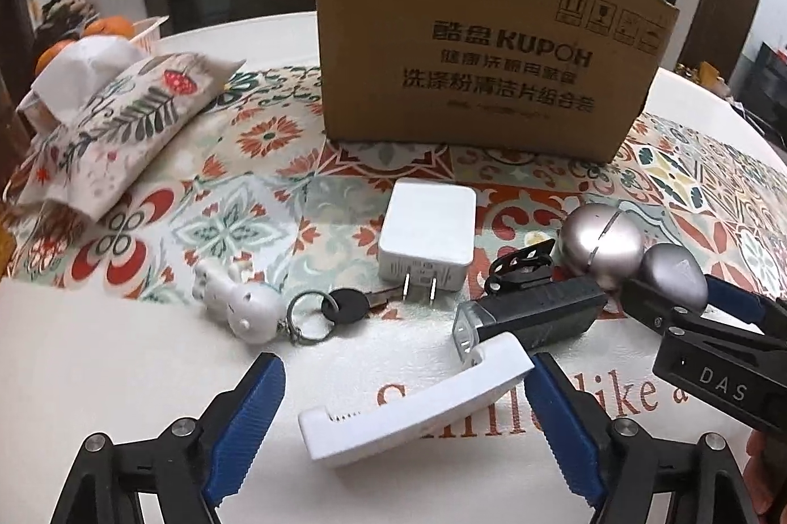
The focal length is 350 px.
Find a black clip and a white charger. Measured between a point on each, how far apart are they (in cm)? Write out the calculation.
Black clip: at (521, 264), depth ≈ 16.5 cm
White charger: at (428, 230), depth ≈ 16.2 cm
Difference in the image plane ≈ 4.9 cm
Depth difference = 16.5 - 16.2 = 0.3 cm
Distance = √(difference in the image plane² + depth difference²) = √(4.9² + 0.3²) = 4.9 cm
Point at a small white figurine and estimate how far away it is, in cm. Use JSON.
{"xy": [238, 306], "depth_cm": 13.1}
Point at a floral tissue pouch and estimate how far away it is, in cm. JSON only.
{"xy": [119, 128], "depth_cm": 17.5}
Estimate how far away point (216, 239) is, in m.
0.181
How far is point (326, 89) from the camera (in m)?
0.197
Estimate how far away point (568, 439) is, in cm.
7.4
